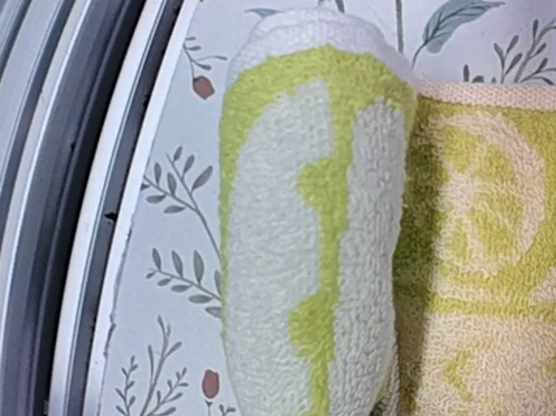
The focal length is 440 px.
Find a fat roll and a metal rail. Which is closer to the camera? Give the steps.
Fat roll: pixel (311, 248), depth ≈ 7.2 cm
Metal rail: pixel (85, 222), depth ≈ 15.6 cm
Depths: 7.2 < 15.6
Closer to the camera: fat roll
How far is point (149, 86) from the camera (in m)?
0.159
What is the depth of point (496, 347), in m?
0.088
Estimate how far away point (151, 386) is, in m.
0.122
